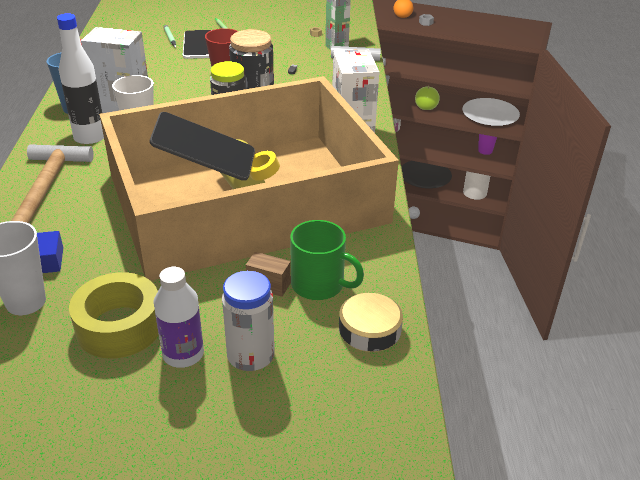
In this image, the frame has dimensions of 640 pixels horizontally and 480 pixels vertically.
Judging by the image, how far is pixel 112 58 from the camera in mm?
1374

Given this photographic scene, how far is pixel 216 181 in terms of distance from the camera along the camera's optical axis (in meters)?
1.29

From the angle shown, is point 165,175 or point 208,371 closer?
point 208,371

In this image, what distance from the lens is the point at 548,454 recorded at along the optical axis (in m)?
1.98

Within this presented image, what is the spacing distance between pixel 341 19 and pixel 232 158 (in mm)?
650

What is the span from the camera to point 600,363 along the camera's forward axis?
7.331 ft

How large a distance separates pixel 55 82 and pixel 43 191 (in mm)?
298

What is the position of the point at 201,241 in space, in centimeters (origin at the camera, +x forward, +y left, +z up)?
(108.1, 17.2, -0.2)

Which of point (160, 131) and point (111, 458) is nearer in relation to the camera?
point (111, 458)

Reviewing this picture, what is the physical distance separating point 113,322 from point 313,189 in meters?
0.35

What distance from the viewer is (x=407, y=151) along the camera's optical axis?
2565 mm

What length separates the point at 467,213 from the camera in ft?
9.16

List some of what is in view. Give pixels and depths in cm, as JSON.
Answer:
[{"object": "can", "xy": [370, 322], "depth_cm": 98.0}]

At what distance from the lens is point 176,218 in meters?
1.04

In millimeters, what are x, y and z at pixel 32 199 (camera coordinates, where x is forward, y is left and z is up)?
(1200, 463, 65)

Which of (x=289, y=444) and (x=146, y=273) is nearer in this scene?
(x=289, y=444)

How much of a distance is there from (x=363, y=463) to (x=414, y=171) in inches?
77.50

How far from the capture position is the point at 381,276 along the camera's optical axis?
110.5 centimetres
